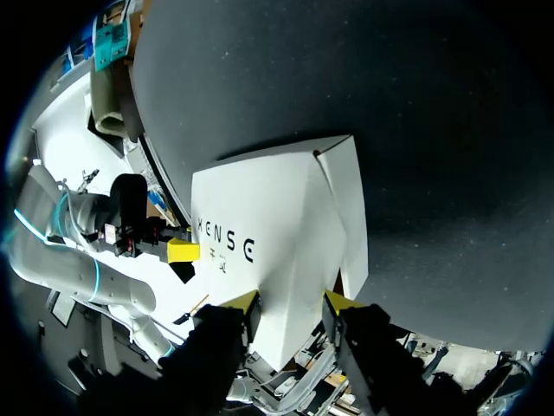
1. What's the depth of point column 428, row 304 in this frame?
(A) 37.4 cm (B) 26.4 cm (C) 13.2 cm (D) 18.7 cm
C
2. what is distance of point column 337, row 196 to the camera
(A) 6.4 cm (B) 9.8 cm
B
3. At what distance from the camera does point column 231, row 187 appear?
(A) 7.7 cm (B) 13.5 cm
B
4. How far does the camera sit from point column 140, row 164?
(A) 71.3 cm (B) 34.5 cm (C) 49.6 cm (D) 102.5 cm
D
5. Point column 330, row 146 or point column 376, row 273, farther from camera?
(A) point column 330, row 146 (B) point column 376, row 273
B
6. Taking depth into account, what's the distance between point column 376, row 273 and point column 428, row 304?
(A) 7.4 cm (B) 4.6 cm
A
